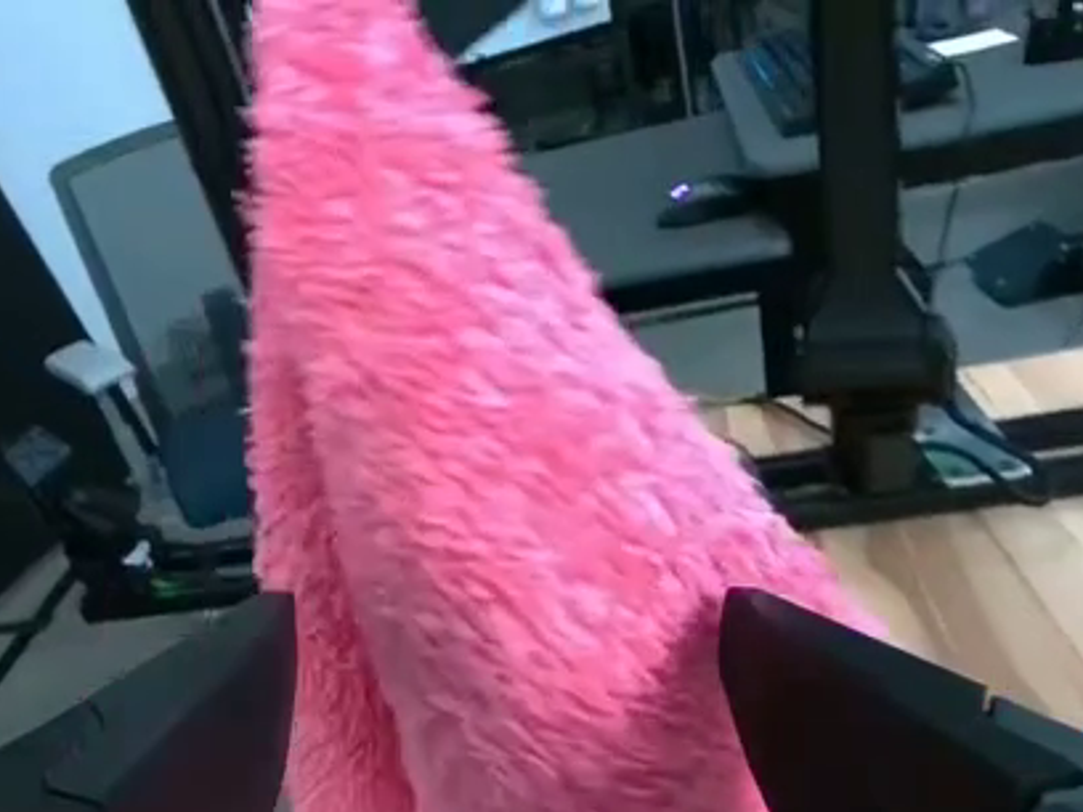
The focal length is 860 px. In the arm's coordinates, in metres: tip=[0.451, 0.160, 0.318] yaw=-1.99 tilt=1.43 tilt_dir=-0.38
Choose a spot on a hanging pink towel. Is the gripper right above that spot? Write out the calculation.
Hanging pink towel: at (476, 532)
Going straight down, the gripper lands at: (517, 625)
Offset right in the image ≈ -0.002 m
Offset up in the image ≈ 0.004 m
Image right, in the arm's axes = (cos(yaw), sin(yaw)) = (cos(-1.99), sin(-1.99)) = (-0.407, -0.913)
Image up, in the arm's axes = (-sin(yaw), cos(yaw)) = (0.913, -0.407)
Move = offset right * image right + offset up * image up = -0.002 * (-0.407, -0.913) + 0.004 * (0.913, -0.407) = (0.004, 0.000) m
New position = tip + move = (0.451, 0.160) + (0.004, 0.000) = (0.455, 0.160) m
Distance to move = sqrt(0.004^2 + 0.000^2) = 0.004 m
Lined up (within 0.02 m)? 0.004 < 0.02, so yes
